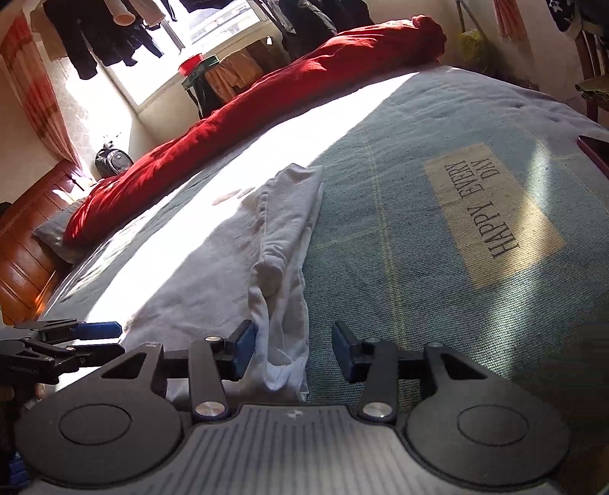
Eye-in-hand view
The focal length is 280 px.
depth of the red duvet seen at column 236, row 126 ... 719 mm.
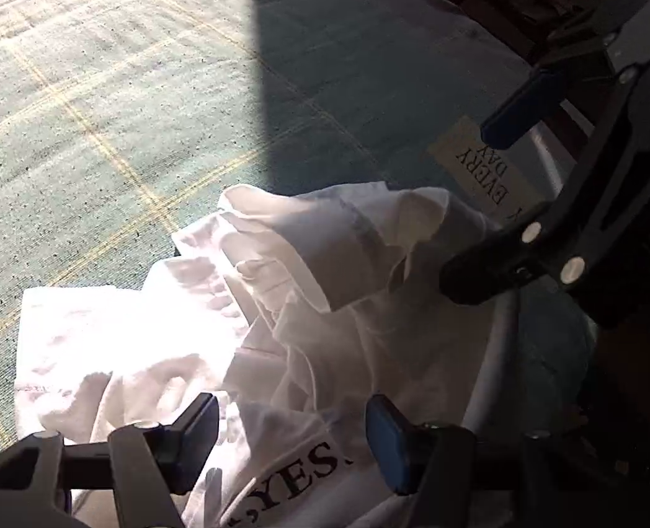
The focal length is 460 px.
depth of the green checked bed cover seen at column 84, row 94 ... 318 mm.
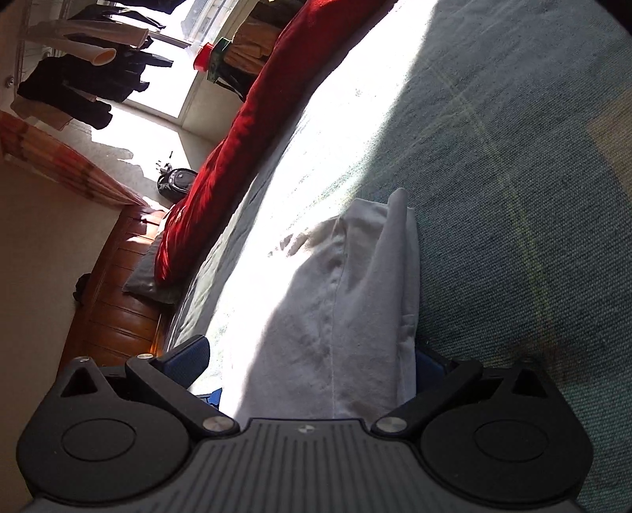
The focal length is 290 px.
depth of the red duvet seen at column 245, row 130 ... 638 mm.
